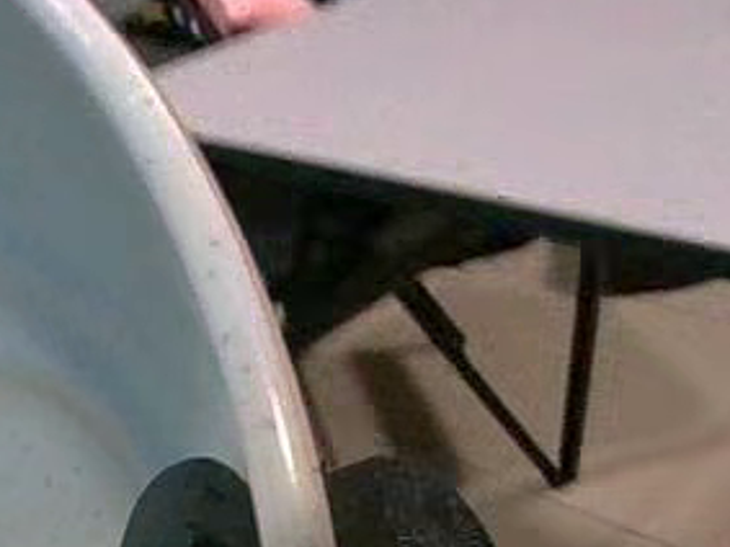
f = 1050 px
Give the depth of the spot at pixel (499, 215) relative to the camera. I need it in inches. 19.6 inches
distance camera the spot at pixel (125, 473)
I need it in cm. 11.1 centimetres
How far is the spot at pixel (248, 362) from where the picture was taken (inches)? 2.6 inches
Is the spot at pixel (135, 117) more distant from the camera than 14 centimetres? no
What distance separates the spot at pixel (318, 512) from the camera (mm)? 64 millimetres
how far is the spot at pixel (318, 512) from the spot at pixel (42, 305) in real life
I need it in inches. 2.4 inches
